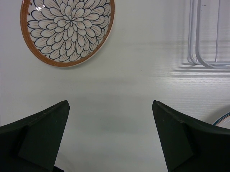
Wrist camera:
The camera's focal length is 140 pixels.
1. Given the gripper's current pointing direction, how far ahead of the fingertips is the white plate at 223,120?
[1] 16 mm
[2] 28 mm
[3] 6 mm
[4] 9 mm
2
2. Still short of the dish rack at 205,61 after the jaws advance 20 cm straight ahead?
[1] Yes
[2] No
2
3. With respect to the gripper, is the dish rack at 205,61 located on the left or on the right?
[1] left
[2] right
2
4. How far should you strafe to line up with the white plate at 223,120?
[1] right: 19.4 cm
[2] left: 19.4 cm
1
